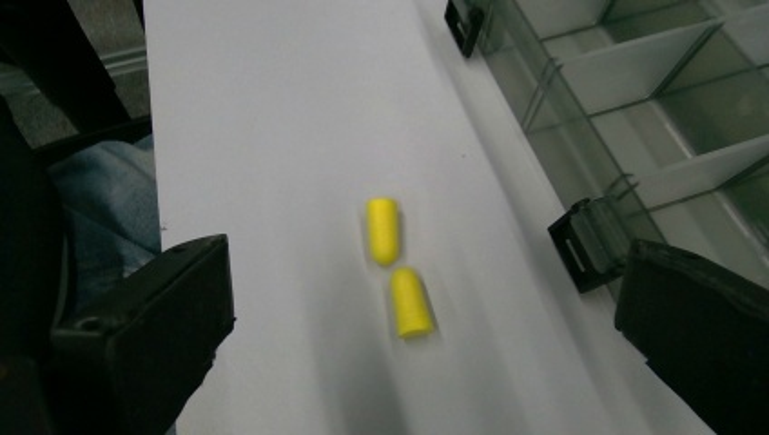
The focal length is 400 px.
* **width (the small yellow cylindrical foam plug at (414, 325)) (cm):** 1
